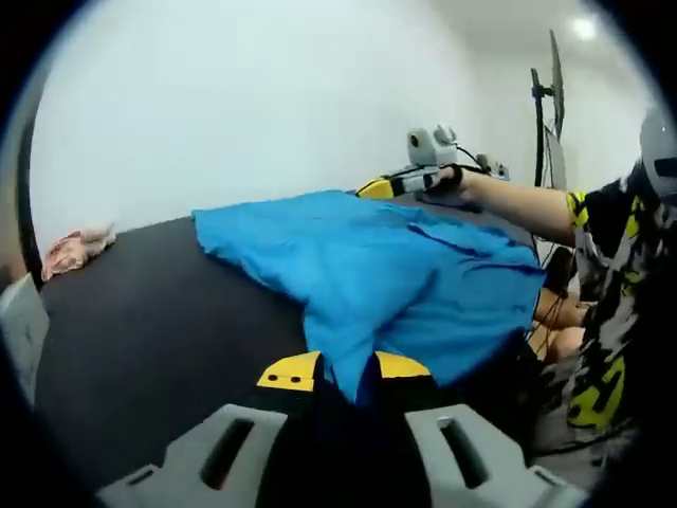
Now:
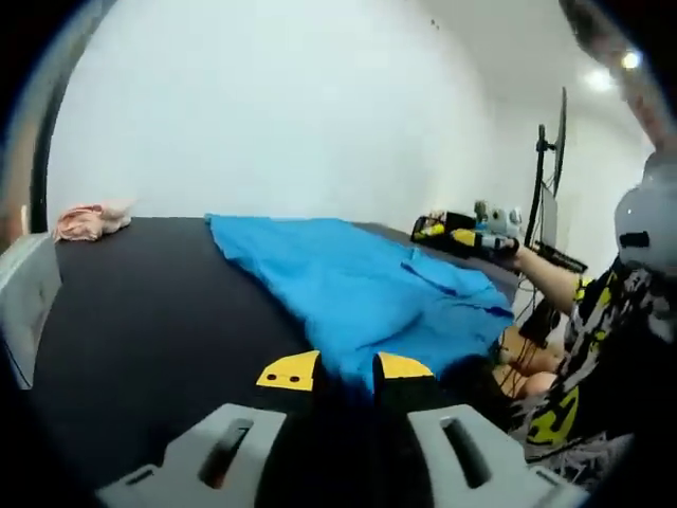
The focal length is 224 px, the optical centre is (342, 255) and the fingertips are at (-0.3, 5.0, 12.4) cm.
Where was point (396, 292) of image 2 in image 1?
[403, 259]
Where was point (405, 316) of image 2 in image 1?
[416, 284]
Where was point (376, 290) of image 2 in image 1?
[379, 259]
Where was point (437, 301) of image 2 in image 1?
[455, 265]
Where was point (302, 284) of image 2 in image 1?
[295, 264]
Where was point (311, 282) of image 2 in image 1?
[306, 261]
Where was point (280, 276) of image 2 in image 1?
[271, 261]
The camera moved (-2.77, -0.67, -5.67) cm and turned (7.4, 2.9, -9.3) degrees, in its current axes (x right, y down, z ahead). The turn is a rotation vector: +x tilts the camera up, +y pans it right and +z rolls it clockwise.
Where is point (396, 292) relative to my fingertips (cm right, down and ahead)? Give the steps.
In image 1: (403, 259)
Lens distortion: small
With the camera's turn undone = (403, 259) rotated by (-7.4, -2.9, 9.3) degrees = (388, 297)
Disparity in x = 388 − 396 = -8 px, too small to triangulate
Depth ≈ 28.3 cm
Right of the camera ≈ 7.0 cm
Down from the camera ≈ 4.8 cm
Offset = (right, down, depth) − fingertips = (7.0, 4.8, 28.3) − (-0.3, 5.0, 12.4) = (7.3, -0.2, 15.9) cm
Between the fingers? no
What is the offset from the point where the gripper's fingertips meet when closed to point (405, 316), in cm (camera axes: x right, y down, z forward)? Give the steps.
In image 1: (416, 284)
Lens distortion: too large to triangulate
Depth ≈ 22.6 cm
Right of the camera ≈ 6.7 cm
Down from the camera ≈ 6.6 cm
Offset = (right, down, depth) − fingertips = (6.7, 6.6, 22.6) − (-0.3, 5.0, 12.4) = (7.0, 1.6, 10.2) cm
Between the fingers? no
